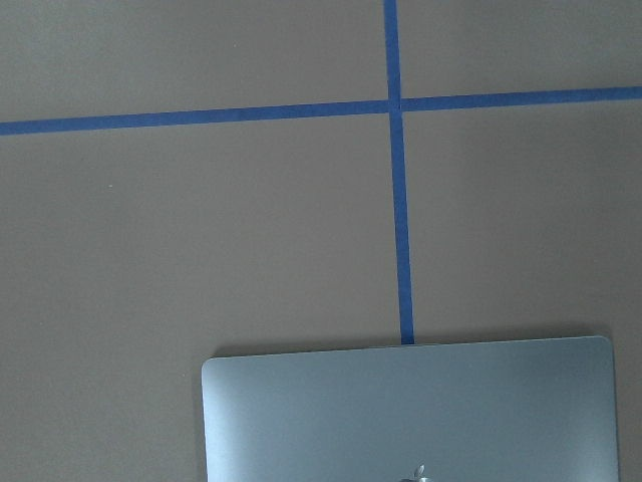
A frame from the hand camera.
* **camera-to-spot at pixel [440, 54] distance (meters):** 0.35
* **range the spot at pixel [440, 54] to the spot at pixel [317, 445] (meters):** 0.30
* **Distance (the spot at pixel [290, 439], the spot at pixel [522, 198]) (meters):** 0.24
* **distance the spot at pixel [144, 218] to the spot at pixel [337, 409] (meters):** 0.20
* **estimated depth of the spot at pixel [573, 70] (meters):** 0.34
